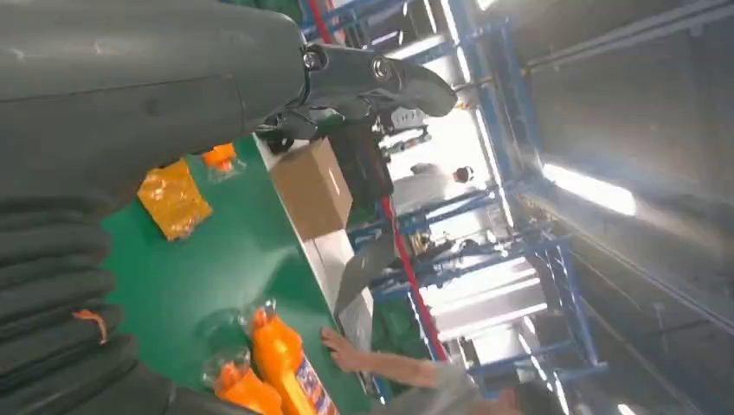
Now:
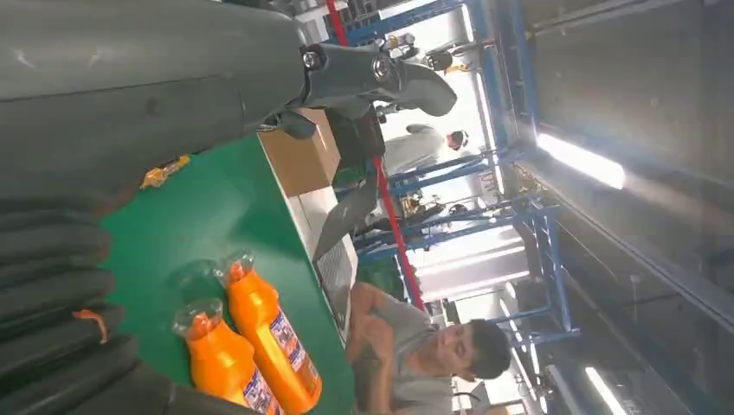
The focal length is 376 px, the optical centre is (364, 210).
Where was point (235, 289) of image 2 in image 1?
[260, 335]
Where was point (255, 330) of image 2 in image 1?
[281, 378]
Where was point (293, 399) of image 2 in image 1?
out of view
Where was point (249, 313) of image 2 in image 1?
[274, 360]
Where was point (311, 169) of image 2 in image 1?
[325, 213]
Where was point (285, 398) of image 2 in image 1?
out of view
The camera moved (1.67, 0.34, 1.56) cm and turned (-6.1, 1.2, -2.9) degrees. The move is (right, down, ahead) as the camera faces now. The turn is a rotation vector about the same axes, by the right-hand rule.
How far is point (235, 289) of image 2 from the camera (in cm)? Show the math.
In image 1: (260, 335)
Lens distortion: small
With the camera's turn undone = (260, 335) rotated by (6.1, -1.2, 2.9) degrees = (249, 287)
Parallax in x = 249 - 235 = 14 px
Pixels from centre = 249 - 364 = -115 px
Depth = (focal length * move right - pixels from centre * move ahead) / parallax = (376 * 1.67 - (-115) * 1.56) / 14 = (627.92 - (-179.4)) / 14 = 807.32 / 14 = 57.7 cm
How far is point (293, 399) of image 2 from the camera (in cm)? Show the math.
In image 1: out of view, so can't triangulate
Estimated depth ≈ 61.0 cm
